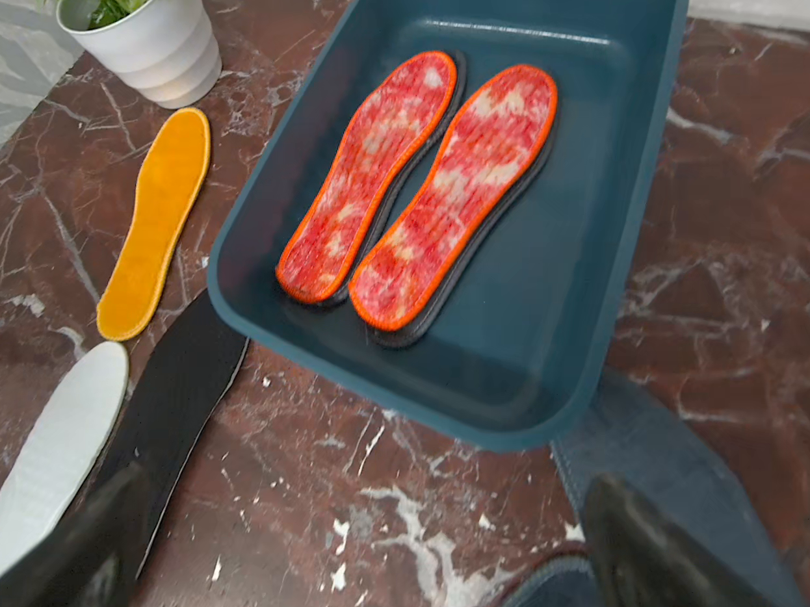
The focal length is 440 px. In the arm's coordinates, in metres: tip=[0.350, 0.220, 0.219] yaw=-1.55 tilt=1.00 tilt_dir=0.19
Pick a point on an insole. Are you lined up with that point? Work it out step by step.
Insole: pixel (400, 116)
Where the gripper would land if lowered vertically: (448, 501)
Error right in the image ≈ -0.016 m
Error up in the image ≈ 0.271 m
Image right, in the arm's axes = (cos(yaw), sin(yaw)) = (cos(-1.55), sin(-1.55)) = (0.021, -1.000)
Image up, in the arm's axes = (-sin(yaw), cos(yaw)) = (1.000, 0.021)
Move = error right * image right + error up * image up = -0.016 * (0.021, -1.000) + 0.271 * (1.000, 0.021) = (0.271, 0.022) m
New position = tip + move = (0.350, 0.220) + (0.271, 0.022) = (0.621, 0.242) m
Length of the move = sqrt(0.271^2 + 0.022^2) = 0.272 m
Lined up (within 0.02 m)? 0.272 >= 0.02, so no
